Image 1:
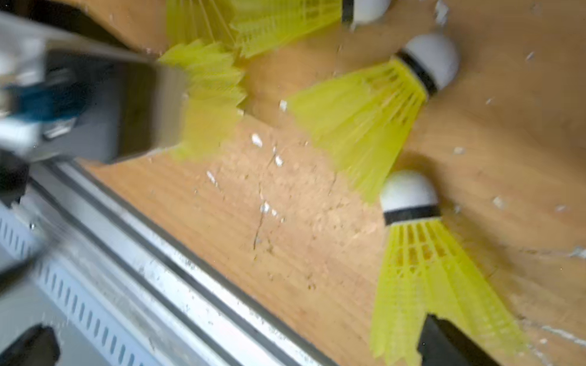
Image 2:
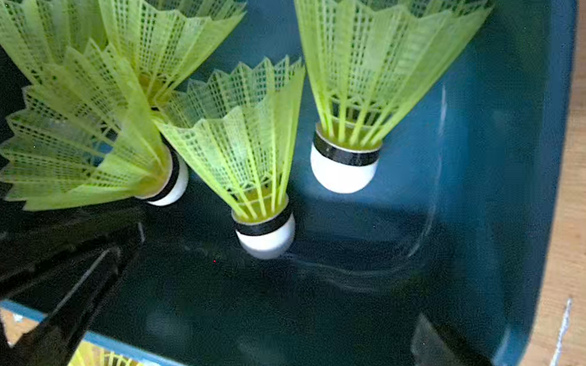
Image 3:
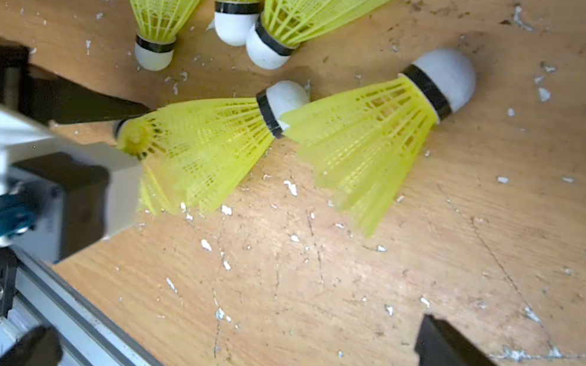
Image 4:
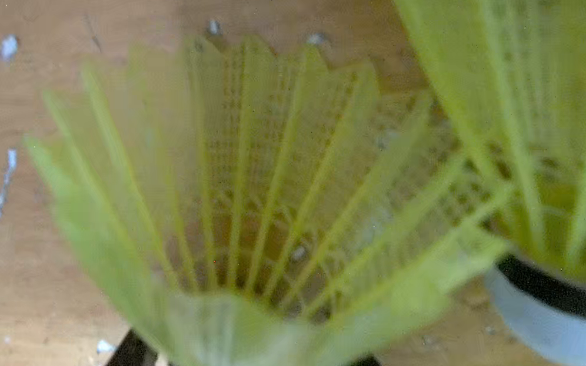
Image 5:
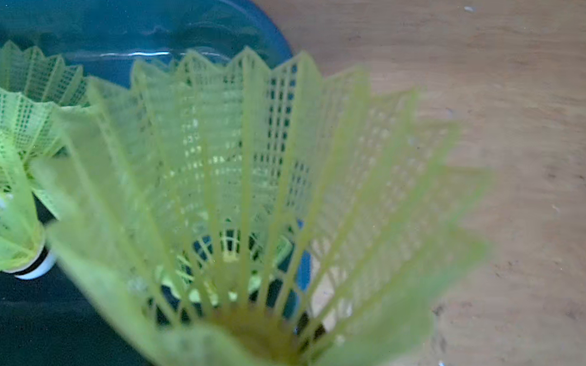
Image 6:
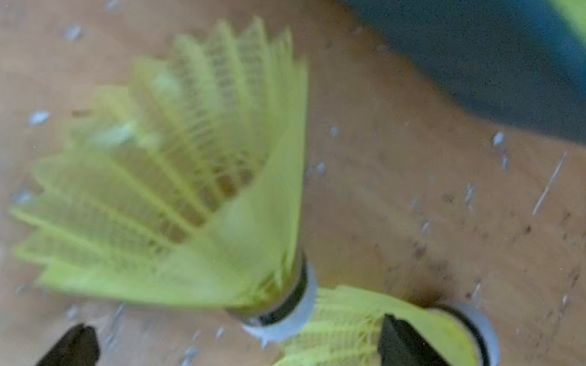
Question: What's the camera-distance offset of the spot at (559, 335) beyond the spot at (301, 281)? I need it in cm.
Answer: 10.1 centimeters

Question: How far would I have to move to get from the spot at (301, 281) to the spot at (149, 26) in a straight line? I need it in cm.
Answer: 8.5 centimeters

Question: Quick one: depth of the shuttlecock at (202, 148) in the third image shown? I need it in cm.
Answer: 21.9 centimeters

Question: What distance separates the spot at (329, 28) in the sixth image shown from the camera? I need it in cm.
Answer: 12.5 centimeters

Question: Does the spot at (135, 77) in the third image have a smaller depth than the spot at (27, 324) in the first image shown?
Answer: yes

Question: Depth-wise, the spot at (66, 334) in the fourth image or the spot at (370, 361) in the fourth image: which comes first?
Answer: the spot at (370, 361) in the fourth image

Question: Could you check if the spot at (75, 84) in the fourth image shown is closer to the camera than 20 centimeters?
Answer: yes

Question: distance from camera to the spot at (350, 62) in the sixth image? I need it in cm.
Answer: 13.2 centimeters

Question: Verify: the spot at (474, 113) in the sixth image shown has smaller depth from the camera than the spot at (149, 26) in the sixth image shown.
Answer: no

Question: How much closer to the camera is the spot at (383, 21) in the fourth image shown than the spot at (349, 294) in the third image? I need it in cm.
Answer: 14.1 centimeters

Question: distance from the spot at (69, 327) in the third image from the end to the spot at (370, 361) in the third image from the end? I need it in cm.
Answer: 8.4 centimeters

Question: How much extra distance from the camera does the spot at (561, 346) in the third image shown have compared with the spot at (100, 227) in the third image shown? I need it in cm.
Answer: 3.6 centimeters

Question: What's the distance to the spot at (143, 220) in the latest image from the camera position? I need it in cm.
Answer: 10.8 centimeters

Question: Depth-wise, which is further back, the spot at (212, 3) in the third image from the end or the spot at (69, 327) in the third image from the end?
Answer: the spot at (69, 327) in the third image from the end

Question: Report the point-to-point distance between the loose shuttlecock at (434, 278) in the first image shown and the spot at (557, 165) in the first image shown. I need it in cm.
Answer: 7.1 centimeters

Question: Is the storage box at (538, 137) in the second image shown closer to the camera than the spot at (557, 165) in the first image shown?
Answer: yes

